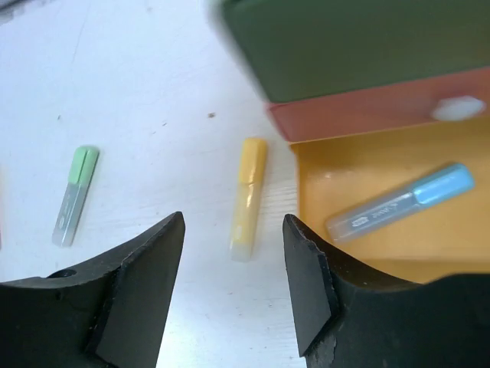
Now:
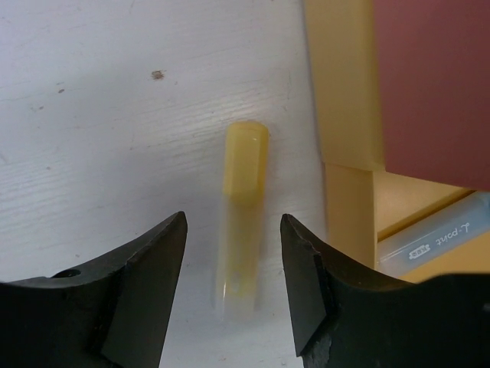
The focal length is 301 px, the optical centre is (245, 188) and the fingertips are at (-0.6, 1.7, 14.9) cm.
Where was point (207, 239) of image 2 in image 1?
[228, 209]
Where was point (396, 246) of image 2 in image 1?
[342, 218]
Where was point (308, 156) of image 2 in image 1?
[292, 160]
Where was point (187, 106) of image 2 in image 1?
[225, 131]
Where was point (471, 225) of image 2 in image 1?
[399, 205]
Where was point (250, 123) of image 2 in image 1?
[254, 139]
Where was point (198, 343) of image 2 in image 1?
[214, 273]
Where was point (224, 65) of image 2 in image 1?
[246, 109]
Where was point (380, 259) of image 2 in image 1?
[330, 226]
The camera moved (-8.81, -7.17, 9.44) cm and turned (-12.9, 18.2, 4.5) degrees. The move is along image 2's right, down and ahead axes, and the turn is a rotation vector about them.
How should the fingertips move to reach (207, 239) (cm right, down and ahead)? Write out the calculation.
In image 1: (228, 209)
Lens distortion: small
Without the rotation = (228, 209) rotated by (12.9, -18.2, -4.5) degrees = (125, 145)
Shift in y = 145 − 239 = -94 px
Pixels from centre = 145 − 188 = -43 px
Depth = (focal length × move down − pixels from centre × move ahead) / shift = (301 × (-7.17) − (-43) × 9.44) / (-94) = (-2158.17 − (-405.92)) / (-94) = -1752.25 / (-94) = 18.6 cm
Right of the camera = (x − centre x) × depth / focal length = (207 − 245) × 18.6 / 301 = -2.3 cm
Down from the camera = (y − centre y) × depth / focal length = (239 − 188) × 18.6 / 301 = 3.2 cm
From the fingertips = (right, down, depth) − fingertips = (-2.3, 3.2, 18.6) − (-0.6, 1.7, 14.9) = (-1.7, 1.5, 3.7) cm
Would closing now pinch that exact spot? no
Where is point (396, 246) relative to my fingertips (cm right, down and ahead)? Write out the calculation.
In image 1: (342, 218)
Lens distortion: small
Without the rotation = (342, 218) rotated by (12.9, -18.2, -4.5) degrees = (242, 146)
Shift in x = 242 − 396 = -154 px
Pixels from centre = 242 − 245 = -3 px
Depth = (focal length × move right − pixels from centre × move ahead) / shift = (301 × (-8.81) − (-3) × 9.44) / (-154) = (-2651.81 − (-28.32)) / (-154) = -2623.49 / (-154) = 17.0 cm
Right of the camera = (x − centre x) × depth / focal length = (396 − 245) × 17.0 / 301 = 8.5 cm
Down from the camera = (y − centre y) × depth / focal length = (246 − 188) × 17.0 / 301 = 3.3 cm
From the fingertips = (right, down, depth) − fingertips = (8.5, 3.3, 17.0) − (-0.6, 1.7, 14.9) = (9.1, 1.6, 2.1) cm
Would closing now pinch that exact spot? no
